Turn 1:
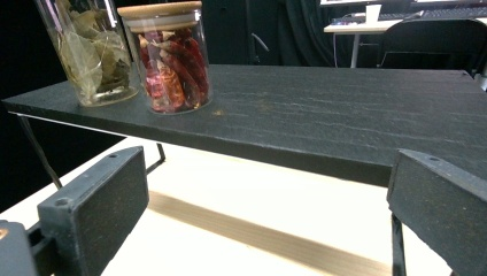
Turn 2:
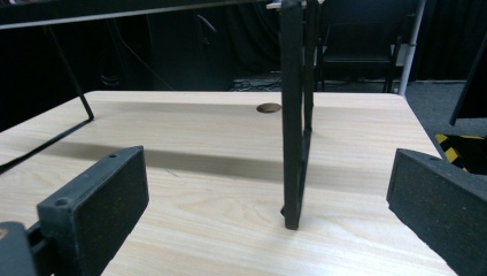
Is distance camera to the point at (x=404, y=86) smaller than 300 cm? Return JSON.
{"answer": true}

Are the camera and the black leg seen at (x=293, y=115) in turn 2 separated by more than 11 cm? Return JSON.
{"answer": true}

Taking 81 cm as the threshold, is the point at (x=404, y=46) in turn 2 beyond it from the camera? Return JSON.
{"answer": true}

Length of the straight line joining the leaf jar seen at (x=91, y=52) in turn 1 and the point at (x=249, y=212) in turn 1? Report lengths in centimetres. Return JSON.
{"answer_cm": 30.5}

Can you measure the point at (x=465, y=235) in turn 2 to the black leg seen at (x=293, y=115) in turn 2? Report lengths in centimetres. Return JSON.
{"answer_cm": 12.3}

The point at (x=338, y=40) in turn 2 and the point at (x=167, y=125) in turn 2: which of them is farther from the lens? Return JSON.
{"answer": "point at (x=338, y=40) in turn 2"}

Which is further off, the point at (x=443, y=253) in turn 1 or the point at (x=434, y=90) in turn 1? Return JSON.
{"answer": "point at (x=434, y=90) in turn 1"}

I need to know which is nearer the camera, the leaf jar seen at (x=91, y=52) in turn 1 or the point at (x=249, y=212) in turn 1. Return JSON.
{"answer": "leaf jar seen at (x=91, y=52) in turn 1"}

